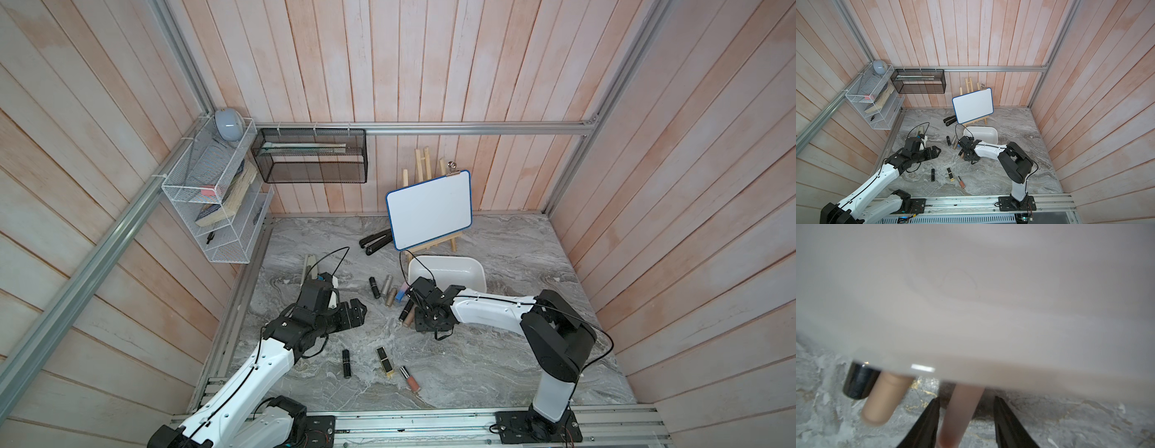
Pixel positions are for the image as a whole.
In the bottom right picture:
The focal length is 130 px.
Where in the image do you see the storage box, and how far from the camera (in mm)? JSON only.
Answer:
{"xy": [971, 301], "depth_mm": 86}

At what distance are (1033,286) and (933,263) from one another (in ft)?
0.220

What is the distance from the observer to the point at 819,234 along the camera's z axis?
88 mm

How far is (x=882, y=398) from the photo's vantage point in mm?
86

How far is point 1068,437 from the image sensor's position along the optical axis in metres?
0.099

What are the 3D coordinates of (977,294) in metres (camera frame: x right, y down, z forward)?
(0.007, -0.025, 0.084)

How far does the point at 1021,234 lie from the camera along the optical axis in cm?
7.7

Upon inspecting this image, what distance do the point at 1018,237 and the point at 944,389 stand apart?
0.367 ft

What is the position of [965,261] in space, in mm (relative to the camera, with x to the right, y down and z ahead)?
(-2, -44, 81)

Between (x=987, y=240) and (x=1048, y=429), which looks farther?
(x=1048, y=429)

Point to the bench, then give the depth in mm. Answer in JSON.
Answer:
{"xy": [1068, 417], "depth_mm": 97}

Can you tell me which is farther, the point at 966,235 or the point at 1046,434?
the point at 1046,434

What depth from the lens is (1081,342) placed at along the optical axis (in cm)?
8.8

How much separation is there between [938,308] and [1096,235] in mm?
106

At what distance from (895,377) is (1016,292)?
0.312 feet

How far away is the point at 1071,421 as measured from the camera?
0.318 feet

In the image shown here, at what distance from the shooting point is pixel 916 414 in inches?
4.17

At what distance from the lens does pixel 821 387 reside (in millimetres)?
109

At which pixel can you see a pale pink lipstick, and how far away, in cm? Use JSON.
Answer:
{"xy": [960, 416], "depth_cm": 8.4}
